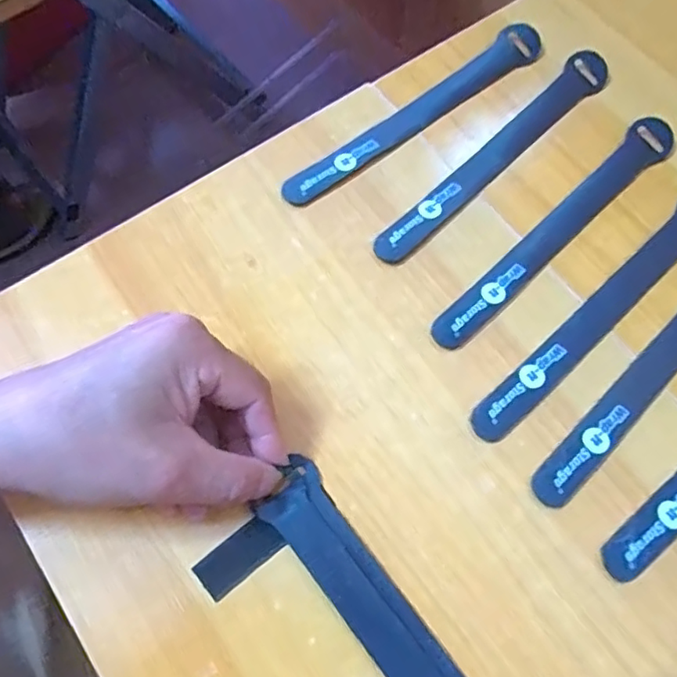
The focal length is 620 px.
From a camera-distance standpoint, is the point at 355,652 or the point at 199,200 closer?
the point at 355,652

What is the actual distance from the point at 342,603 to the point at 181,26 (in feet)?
3.486

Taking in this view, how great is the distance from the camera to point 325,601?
28.1 centimetres

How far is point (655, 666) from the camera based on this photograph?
0.273 m

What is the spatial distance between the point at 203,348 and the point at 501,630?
18.3 cm

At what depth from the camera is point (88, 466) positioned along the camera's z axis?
23.3cm

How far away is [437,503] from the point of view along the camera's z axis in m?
0.298

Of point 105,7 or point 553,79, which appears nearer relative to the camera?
point 553,79

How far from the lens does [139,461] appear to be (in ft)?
0.775

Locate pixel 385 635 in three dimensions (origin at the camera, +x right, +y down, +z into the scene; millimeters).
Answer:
(21, 132, 274)

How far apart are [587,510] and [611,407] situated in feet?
0.180

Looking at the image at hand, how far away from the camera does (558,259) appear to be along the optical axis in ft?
1.141

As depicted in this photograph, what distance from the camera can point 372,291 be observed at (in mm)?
340

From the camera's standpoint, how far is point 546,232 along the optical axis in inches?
14.00

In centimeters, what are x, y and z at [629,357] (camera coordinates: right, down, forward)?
(15.4, 1.0, 32.7)

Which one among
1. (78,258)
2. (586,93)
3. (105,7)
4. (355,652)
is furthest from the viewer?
(105,7)

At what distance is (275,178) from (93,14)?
1.570 ft

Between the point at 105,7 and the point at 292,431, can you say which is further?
the point at 105,7

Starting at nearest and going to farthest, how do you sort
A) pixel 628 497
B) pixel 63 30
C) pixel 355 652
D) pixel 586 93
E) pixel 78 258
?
1. pixel 355 652
2. pixel 628 497
3. pixel 78 258
4. pixel 586 93
5. pixel 63 30

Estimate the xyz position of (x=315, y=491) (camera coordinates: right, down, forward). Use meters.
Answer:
(-0.011, 0.074, 0.296)

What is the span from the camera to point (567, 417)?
0.314 meters

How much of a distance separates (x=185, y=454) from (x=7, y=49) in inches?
35.49

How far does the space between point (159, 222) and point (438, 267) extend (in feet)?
0.523
